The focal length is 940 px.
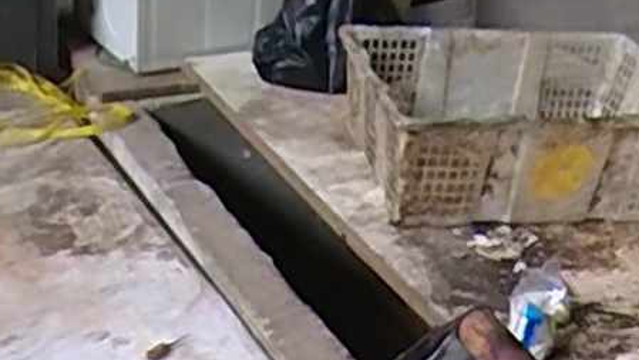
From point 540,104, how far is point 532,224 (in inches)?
13.79

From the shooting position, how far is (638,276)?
116.7 centimetres

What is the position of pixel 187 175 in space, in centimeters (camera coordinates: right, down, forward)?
(-19.8, -0.6, 140.5)

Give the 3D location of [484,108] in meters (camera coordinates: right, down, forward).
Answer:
(0.271, -0.117, 1.532)

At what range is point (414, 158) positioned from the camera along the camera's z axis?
117.7cm

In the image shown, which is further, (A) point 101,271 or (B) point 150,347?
(A) point 101,271

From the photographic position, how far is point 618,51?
153.6 centimetres

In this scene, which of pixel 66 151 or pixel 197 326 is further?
pixel 66 151

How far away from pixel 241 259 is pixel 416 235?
0.224 metres

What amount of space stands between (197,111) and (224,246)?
573 millimetres

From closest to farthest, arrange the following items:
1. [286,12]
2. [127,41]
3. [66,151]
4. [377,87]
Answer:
[377,87] → [66,151] → [286,12] → [127,41]

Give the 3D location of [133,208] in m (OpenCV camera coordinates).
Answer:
(-0.257, 0.039, 1.292)

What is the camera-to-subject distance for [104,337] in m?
1.007

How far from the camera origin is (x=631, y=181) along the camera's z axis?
1.265 meters

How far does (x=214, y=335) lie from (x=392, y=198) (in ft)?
1.068

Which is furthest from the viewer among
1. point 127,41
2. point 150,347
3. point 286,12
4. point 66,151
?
point 127,41

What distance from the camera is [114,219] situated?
1.270 meters

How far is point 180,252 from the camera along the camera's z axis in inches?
46.82

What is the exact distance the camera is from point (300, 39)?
65.61 inches

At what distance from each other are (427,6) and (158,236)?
1.328 metres

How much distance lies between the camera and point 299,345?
101.3cm

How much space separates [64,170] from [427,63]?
58.5cm

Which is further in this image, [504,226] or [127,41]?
[127,41]
